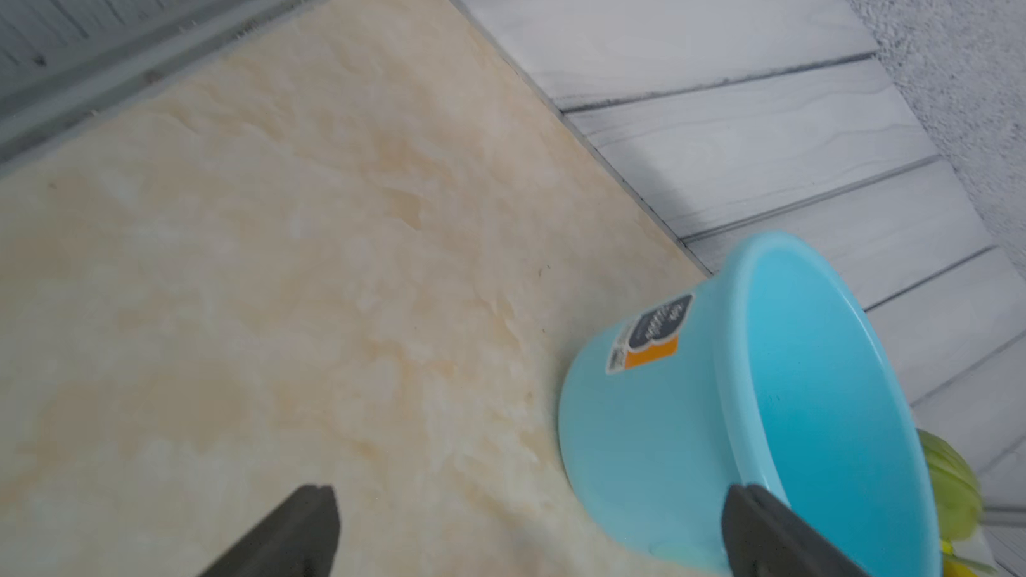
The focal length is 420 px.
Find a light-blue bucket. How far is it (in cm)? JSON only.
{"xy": [737, 387], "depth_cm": 20.3}
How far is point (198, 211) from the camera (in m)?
0.248
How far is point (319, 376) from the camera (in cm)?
25.5
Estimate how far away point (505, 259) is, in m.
0.371
